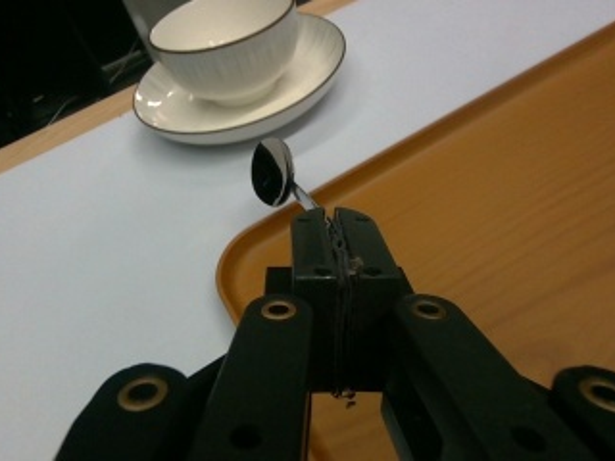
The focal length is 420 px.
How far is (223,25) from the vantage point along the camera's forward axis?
35.6 centimetres

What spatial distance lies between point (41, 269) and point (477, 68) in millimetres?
356

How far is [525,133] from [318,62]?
177 millimetres

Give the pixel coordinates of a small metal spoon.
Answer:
(273, 173)

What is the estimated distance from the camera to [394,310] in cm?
7.7

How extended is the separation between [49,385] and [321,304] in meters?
0.211

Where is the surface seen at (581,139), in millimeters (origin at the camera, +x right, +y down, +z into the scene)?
(164, -55, 256)

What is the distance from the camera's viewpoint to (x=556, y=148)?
0.834 feet

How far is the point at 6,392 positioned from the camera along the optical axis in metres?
0.223

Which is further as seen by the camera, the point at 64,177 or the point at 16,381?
the point at 64,177

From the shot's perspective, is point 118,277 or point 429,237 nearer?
point 429,237

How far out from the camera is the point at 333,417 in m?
0.180

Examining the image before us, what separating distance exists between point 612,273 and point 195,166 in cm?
26.9

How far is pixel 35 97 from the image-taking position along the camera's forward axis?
1.849 m

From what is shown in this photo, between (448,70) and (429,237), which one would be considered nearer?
(429,237)

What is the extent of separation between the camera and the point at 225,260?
0.235 m

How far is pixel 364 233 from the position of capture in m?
0.102

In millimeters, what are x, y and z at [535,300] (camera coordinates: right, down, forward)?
(106, 33, 197)
